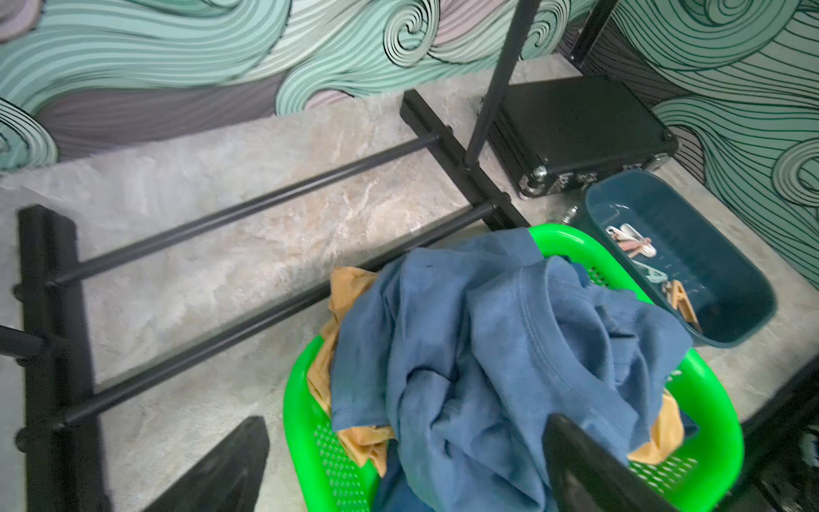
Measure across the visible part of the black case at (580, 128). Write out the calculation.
True size ~ 30.5 cm
Edges: (493, 148), (651, 112)
Size in pixels = sqrt((651 - 493)**2 + (148 - 112)**2) = 162 px
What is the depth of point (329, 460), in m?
0.248
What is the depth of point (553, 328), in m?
0.195
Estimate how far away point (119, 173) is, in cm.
44.4
